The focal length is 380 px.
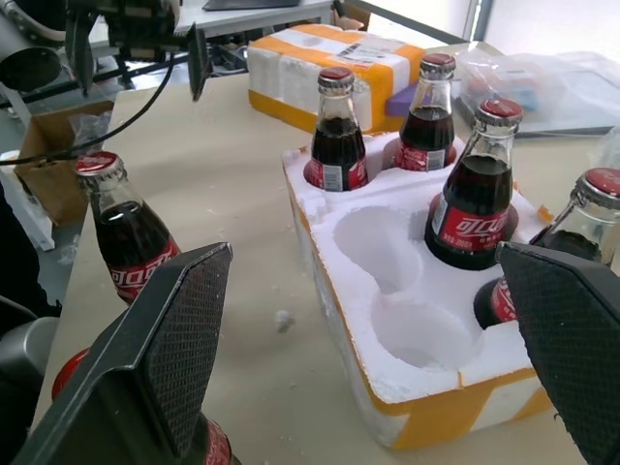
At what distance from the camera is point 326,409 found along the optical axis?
0.280m

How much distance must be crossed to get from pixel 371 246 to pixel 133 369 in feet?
0.835

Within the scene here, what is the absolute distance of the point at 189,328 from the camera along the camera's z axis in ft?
0.234

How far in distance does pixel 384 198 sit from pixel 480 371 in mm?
152

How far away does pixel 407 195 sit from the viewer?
30.8 centimetres

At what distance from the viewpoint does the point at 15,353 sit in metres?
0.430

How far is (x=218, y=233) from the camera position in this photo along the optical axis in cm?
42.4

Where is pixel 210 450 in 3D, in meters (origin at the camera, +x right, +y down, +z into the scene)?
(-0.046, 0.104, 0.178)

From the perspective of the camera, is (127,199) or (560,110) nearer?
(127,199)

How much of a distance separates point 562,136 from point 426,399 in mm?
513

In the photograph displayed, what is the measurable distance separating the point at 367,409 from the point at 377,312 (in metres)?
0.059

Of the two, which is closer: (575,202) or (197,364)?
(197,364)

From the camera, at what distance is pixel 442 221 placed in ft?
0.920

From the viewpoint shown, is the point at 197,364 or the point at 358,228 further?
the point at 358,228

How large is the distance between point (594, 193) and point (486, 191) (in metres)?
0.074

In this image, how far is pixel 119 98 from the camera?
0.705m

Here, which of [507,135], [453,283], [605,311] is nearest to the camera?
[605,311]

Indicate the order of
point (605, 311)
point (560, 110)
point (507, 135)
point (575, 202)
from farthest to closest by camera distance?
point (560, 110), point (507, 135), point (575, 202), point (605, 311)

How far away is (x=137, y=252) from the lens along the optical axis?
0.257 meters

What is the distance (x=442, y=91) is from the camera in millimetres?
301

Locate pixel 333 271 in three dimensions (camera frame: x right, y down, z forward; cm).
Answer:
(1.7, 2.7, 25.3)

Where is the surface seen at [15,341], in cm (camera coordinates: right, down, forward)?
(-34.1, 12.9, 43.9)
